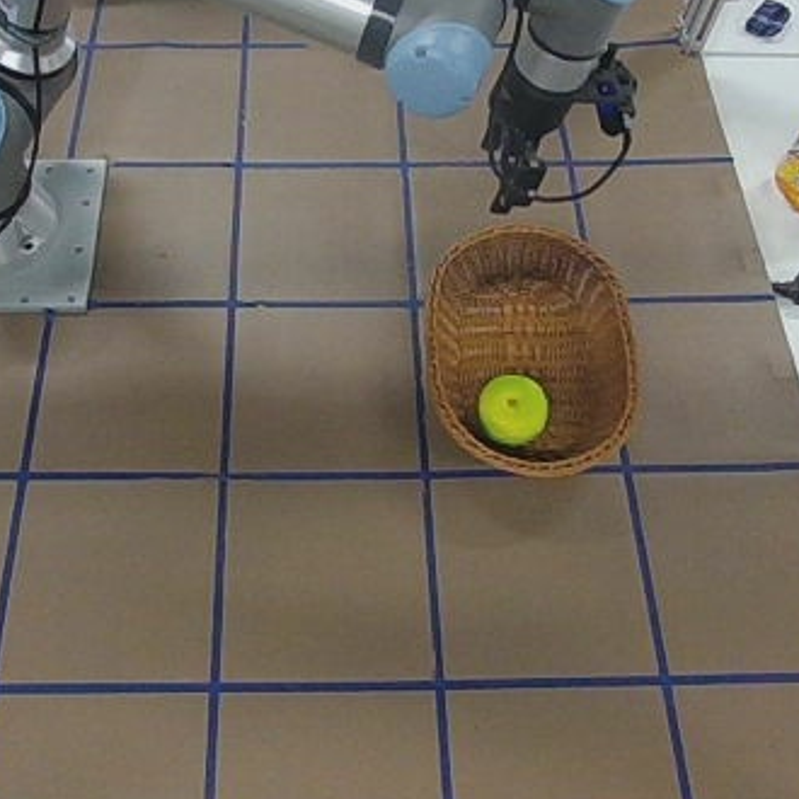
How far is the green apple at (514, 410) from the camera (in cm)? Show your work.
Real span ≈ 7.7 cm
Endpoints: (480, 410), (548, 410)
Apparent span = 548 - 480 = 68 px
Focal length ≈ 890 px
Depth = focal length * real span / apparent span = 890 * 7.7 / 68 = 100.8 cm
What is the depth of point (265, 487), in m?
1.056
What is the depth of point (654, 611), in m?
0.979
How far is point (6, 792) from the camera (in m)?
0.897
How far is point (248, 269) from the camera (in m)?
1.210
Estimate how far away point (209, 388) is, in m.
1.119
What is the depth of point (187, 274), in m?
1.210
